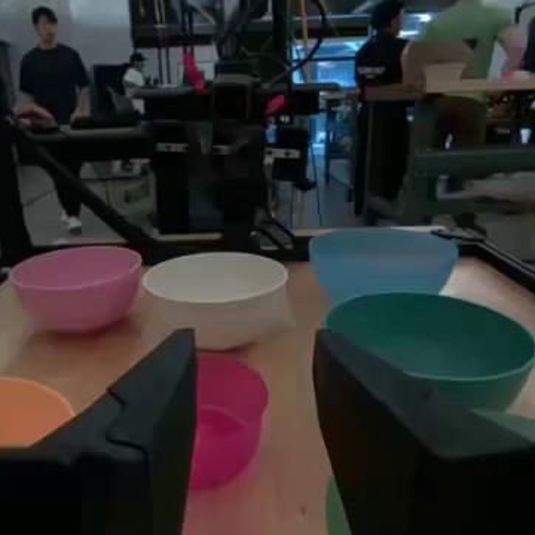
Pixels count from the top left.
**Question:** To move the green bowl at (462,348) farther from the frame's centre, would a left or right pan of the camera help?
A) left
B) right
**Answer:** A

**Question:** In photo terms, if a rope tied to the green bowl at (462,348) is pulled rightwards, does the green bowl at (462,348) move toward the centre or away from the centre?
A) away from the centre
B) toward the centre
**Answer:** A

